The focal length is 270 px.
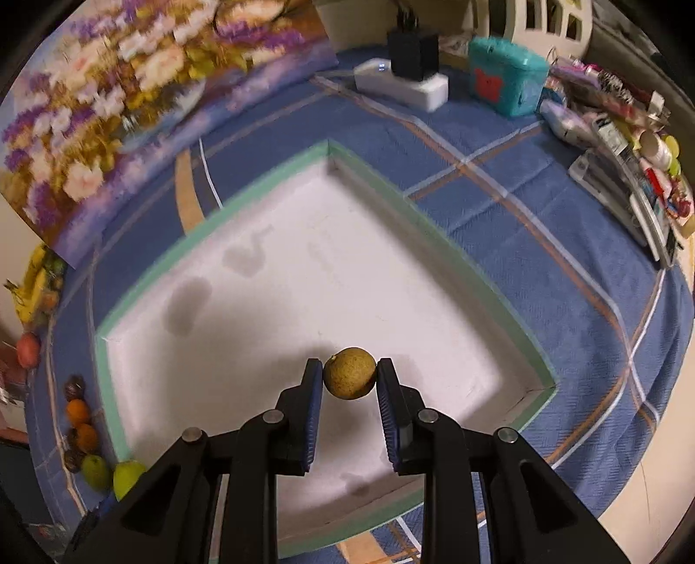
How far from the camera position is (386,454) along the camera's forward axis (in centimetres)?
13.3

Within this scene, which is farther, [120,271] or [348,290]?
[120,271]

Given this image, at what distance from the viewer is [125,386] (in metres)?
0.18

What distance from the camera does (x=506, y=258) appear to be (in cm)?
15.9

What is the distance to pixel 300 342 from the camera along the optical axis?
166mm

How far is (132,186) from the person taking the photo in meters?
0.29

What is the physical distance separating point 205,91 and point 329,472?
46.2cm

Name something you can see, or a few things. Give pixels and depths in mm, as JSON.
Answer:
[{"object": "small brown fruit", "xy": [350, 372], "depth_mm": 114}]

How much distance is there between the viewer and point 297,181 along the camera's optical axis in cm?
20.5

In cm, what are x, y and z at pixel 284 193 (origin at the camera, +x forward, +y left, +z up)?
(20.7, 5.1, 8.7)

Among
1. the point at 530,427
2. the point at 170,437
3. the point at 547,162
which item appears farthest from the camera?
the point at 547,162

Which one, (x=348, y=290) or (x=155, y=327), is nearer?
(x=348, y=290)

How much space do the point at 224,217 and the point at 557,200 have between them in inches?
11.19

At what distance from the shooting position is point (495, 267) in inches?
6.24

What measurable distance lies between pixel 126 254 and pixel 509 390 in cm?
40.6

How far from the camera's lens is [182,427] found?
0.525 ft

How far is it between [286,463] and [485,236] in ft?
0.59

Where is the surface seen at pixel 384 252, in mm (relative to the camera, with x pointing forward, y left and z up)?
(176, -26, 30)
